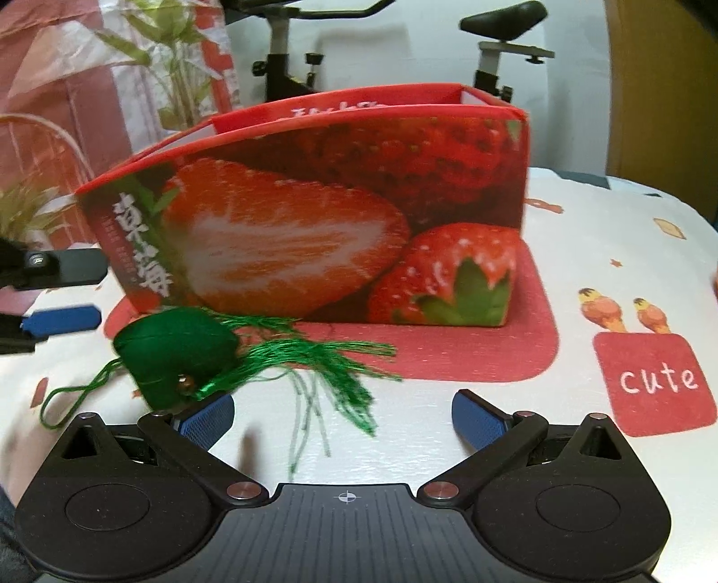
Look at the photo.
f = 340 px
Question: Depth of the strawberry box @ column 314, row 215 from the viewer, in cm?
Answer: about 16.7 cm

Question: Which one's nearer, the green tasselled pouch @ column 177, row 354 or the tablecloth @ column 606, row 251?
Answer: the green tasselled pouch

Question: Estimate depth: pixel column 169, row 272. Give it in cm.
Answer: about 22.0 cm

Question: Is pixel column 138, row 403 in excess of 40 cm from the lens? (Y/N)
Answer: N

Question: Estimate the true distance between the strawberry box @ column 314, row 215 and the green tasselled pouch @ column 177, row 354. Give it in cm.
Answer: about 10.4 cm

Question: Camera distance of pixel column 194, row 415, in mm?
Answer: about 107 mm

